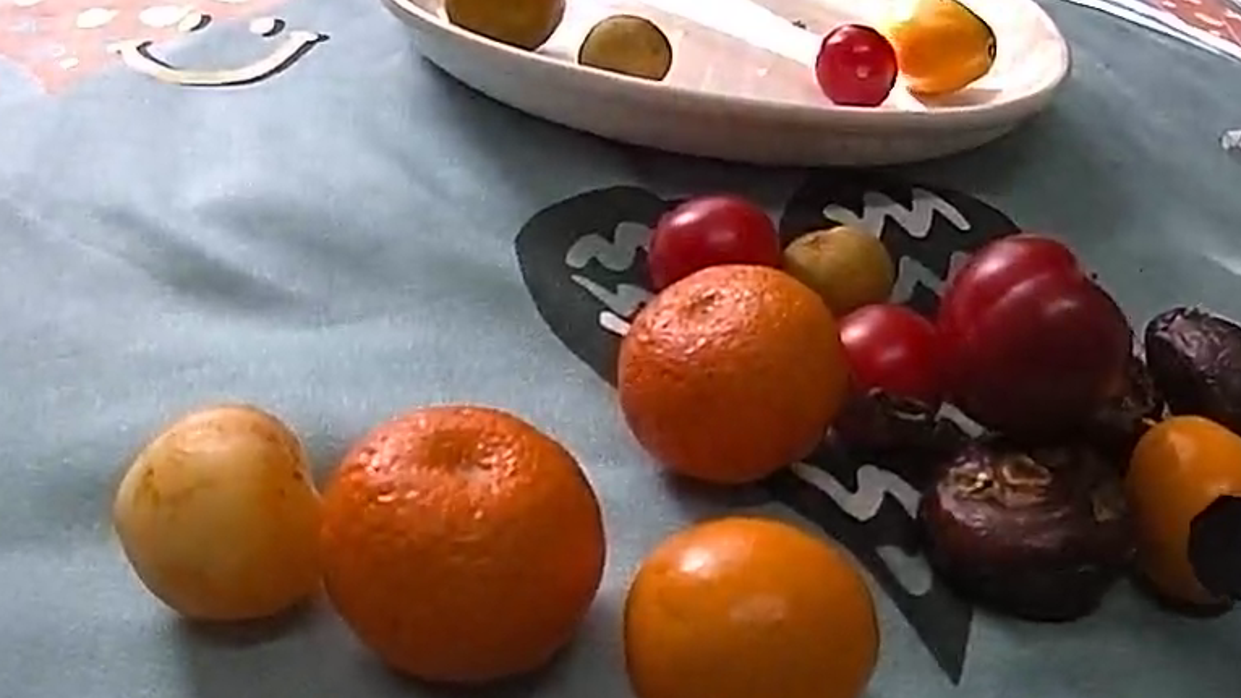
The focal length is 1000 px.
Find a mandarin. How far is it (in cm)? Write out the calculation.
Pixel: (752, 632)
Opposite edges: (622, 638), (880, 638)
Apparent span = 880 - 622 = 258 px
Physical span ~ 4.0 cm
Depth = focal length * physical span / apparent span = 1000 * 4.0 / 258 = 15.5 cm
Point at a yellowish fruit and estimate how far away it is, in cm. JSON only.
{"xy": [217, 514], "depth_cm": 14.2}
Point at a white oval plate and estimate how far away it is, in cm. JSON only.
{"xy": [963, 114], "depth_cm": 26.1}
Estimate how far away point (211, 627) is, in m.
0.16
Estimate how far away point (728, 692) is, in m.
0.14
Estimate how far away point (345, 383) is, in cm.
20.3
